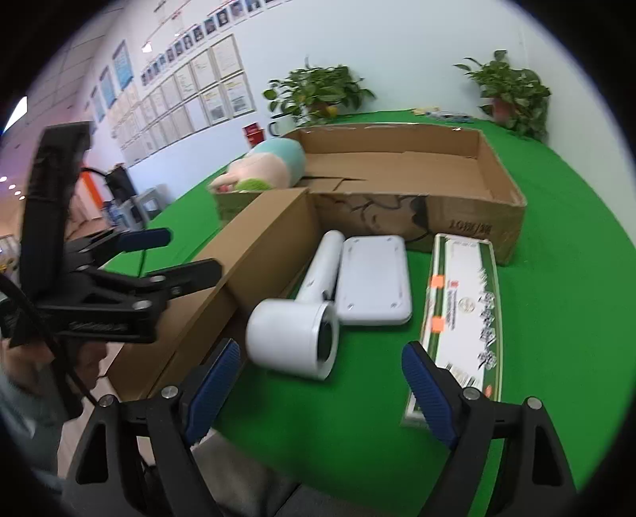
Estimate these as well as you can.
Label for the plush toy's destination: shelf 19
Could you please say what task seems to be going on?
Packing items into a cardboard box

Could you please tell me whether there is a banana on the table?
No, there is no banana on the table.

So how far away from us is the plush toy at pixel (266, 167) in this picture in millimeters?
329 mm

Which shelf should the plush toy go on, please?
Shelf 19

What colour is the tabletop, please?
Bright green

